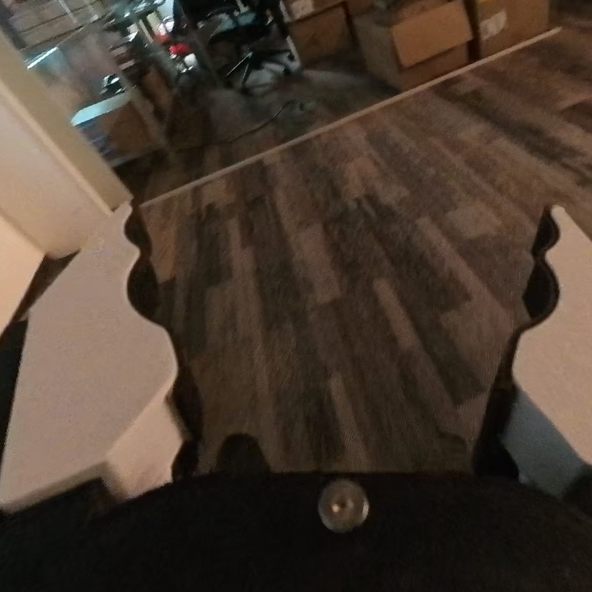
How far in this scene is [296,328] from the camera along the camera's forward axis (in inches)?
54.30

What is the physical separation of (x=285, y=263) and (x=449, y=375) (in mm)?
793

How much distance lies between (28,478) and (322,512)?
0.04 metres

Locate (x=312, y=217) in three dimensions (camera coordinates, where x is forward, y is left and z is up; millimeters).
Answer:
(1752, -82, 365)

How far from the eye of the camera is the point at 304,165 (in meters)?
2.07

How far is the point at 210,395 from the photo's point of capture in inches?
53.37

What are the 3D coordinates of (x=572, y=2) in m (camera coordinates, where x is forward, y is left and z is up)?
(2.211, -1.869, 1.988)

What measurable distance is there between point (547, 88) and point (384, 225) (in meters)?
1.16

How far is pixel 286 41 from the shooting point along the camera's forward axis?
10.729 ft

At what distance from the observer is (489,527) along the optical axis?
51 mm

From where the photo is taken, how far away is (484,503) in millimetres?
53

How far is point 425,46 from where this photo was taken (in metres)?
2.03

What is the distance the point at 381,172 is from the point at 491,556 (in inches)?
73.66

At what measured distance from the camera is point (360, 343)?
4.084 feet

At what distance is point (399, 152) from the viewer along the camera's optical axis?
1824 millimetres

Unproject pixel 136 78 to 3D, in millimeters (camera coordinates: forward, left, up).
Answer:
(2893, 1154, 1618)

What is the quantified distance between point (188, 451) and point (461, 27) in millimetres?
2659
